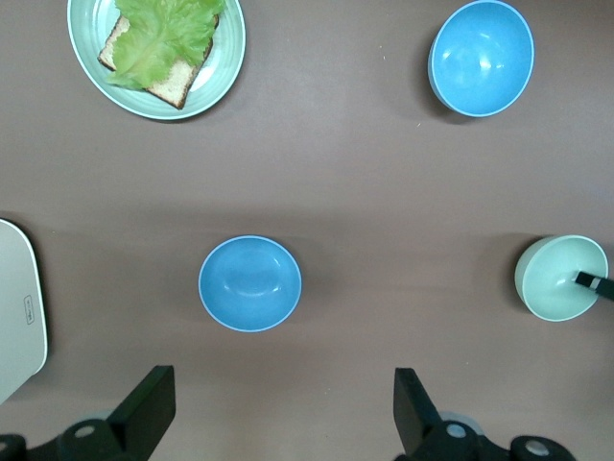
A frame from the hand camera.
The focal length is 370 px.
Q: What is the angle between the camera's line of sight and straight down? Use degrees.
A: About 14°.
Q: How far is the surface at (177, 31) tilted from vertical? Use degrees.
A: About 76°.
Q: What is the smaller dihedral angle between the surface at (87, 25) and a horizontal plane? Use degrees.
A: About 18°.
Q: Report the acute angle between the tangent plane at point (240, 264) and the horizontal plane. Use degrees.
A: About 4°.
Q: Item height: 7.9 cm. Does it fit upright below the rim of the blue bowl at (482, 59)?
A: No.
